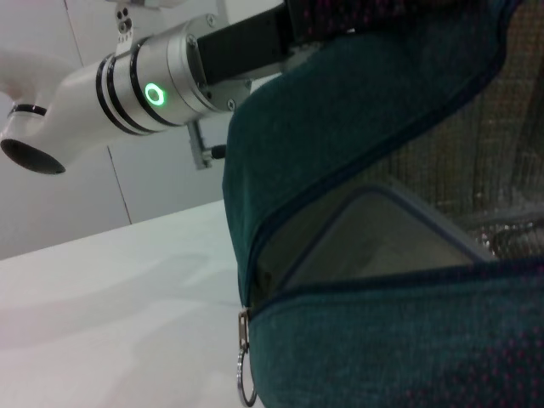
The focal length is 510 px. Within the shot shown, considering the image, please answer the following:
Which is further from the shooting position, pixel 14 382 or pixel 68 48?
pixel 68 48

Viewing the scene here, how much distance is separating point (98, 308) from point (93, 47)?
0.70 metres

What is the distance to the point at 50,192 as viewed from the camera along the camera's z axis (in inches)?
42.57

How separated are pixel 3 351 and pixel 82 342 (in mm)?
66

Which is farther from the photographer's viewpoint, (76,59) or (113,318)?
(76,59)

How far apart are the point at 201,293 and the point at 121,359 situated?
0.311 ft

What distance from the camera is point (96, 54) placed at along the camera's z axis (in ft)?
3.34

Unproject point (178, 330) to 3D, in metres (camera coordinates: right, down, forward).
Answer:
(-0.080, 0.101, 0.416)

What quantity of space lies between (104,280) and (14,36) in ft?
2.22

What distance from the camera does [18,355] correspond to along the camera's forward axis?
41.7cm

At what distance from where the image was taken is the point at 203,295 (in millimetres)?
461

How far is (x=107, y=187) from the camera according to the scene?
1112mm

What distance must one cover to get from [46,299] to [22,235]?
0.67m

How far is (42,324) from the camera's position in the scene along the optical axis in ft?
1.51

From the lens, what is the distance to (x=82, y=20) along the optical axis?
3.273 feet

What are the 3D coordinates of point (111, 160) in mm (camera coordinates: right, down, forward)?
(-353, -95, 1102)

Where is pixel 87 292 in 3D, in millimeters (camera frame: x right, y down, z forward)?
(-184, 85, 504)

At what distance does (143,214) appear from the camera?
114.4cm

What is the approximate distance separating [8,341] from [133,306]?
104 mm

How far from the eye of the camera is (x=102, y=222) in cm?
113.0

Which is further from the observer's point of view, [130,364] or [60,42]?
[60,42]

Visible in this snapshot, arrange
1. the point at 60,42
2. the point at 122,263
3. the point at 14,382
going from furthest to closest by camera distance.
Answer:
the point at 60,42 > the point at 122,263 > the point at 14,382

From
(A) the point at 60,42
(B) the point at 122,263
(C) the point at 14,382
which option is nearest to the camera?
(C) the point at 14,382
